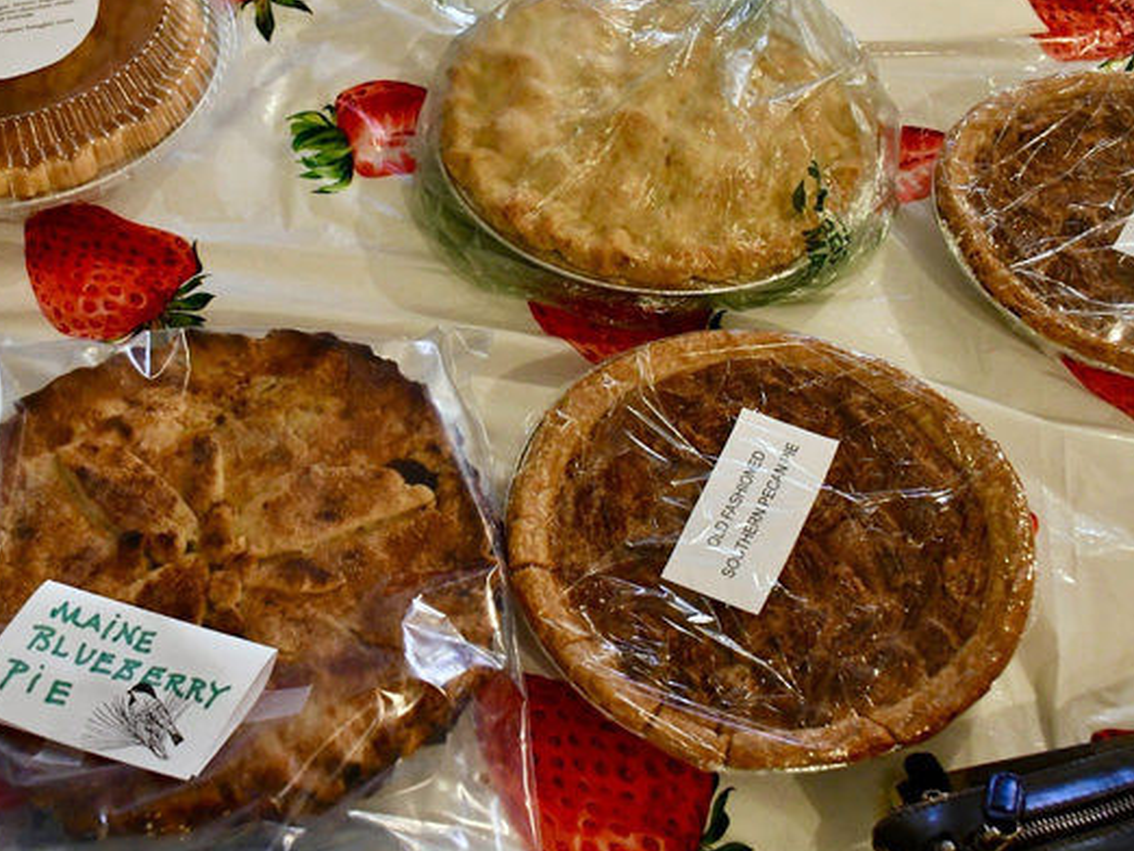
What would you say the width of the pie in clear plastic container located at (x=841, y=585) is (metres)?
0.238 meters

Say the depth of the handwritten label card located at (x=118, y=680). (Unit: metres)
0.610 meters

